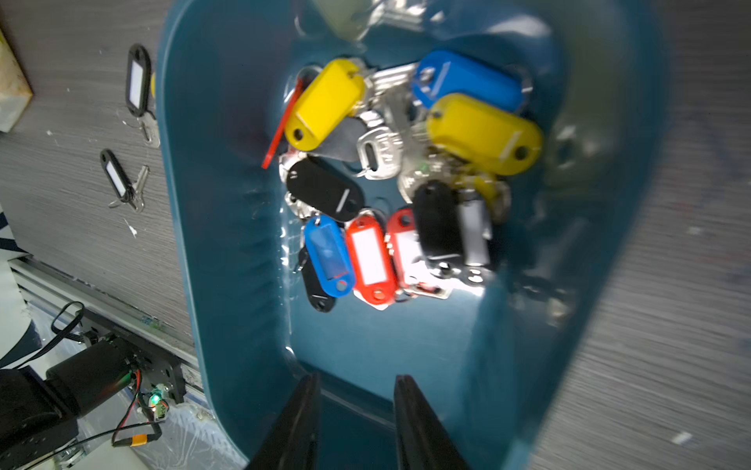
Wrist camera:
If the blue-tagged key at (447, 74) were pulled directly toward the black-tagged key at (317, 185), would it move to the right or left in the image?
left
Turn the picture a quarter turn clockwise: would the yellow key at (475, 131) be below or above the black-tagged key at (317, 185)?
below
